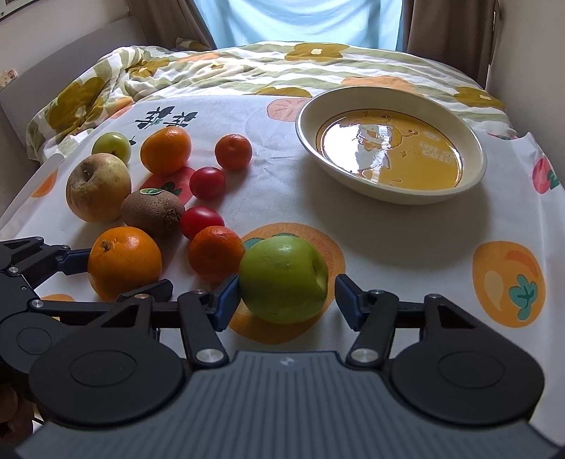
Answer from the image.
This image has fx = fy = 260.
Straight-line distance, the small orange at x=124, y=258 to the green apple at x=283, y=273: 10.9 cm.
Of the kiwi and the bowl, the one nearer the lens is the kiwi.
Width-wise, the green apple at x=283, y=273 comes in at 4.4 cm.
